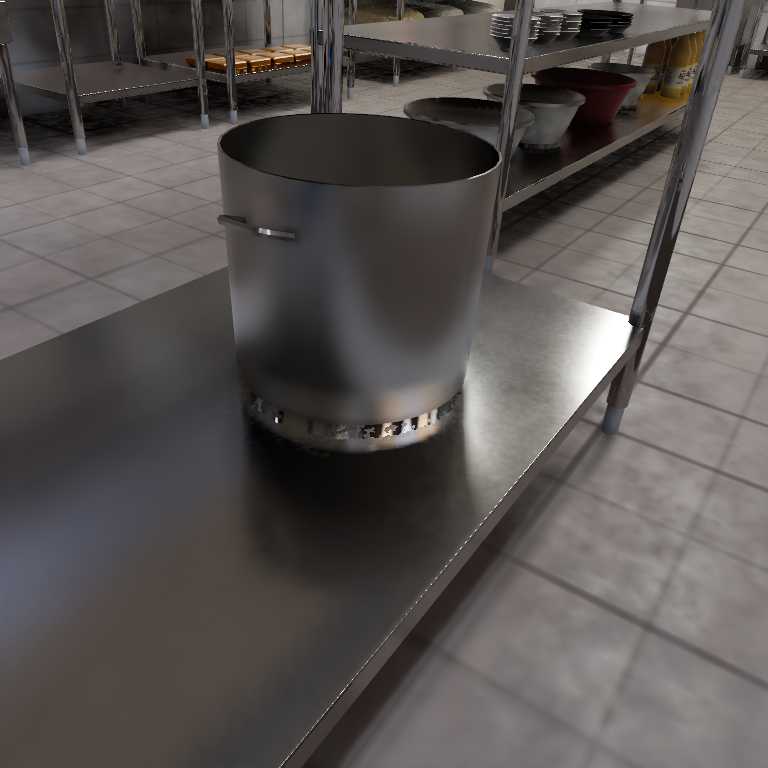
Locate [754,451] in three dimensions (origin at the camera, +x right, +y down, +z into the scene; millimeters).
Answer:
(657, 120, 1251)

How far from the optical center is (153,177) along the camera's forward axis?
7.822 ft

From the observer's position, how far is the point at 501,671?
2.772 ft

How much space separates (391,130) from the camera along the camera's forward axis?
1.00 meters

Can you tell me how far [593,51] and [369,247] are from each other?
4.904ft

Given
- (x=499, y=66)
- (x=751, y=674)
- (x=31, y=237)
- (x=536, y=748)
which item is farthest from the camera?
(x=31, y=237)

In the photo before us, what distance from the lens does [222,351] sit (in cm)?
101.0

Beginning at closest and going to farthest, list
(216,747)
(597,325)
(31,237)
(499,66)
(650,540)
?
(216,747)
(650,540)
(597,325)
(499,66)
(31,237)

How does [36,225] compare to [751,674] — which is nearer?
[751,674]

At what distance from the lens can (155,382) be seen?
933mm

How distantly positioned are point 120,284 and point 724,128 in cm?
322.5

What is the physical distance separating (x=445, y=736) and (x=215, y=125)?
2.84 metres

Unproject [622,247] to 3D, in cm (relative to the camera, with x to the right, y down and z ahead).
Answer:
(70.0, -40.1, 207.4)

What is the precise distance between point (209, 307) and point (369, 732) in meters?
0.67

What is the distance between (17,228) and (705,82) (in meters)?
1.74

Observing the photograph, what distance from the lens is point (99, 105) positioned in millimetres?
3242

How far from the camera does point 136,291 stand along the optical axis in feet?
5.41

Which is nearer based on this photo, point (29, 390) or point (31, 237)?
point (29, 390)

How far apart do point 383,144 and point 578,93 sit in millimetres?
1557

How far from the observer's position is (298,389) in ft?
2.83

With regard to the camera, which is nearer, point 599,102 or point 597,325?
point 597,325

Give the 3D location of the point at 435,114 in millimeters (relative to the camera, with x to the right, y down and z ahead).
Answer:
(152, -797, 2087)

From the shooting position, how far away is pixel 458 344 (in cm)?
89.2
